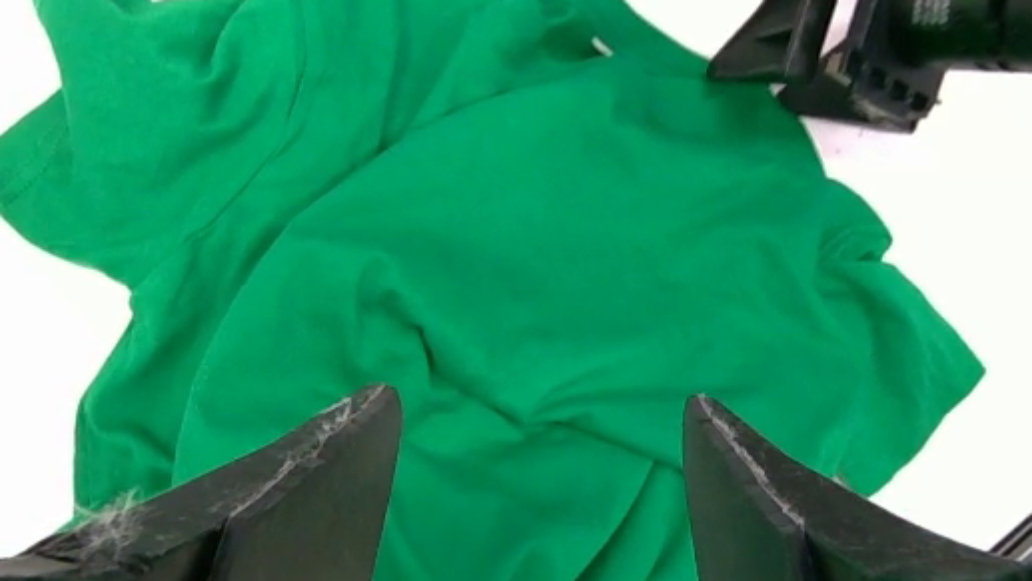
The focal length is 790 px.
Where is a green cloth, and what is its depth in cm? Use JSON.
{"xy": [370, 172], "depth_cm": 33.1}
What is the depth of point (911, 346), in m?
0.410
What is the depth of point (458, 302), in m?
0.332
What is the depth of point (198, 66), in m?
0.313
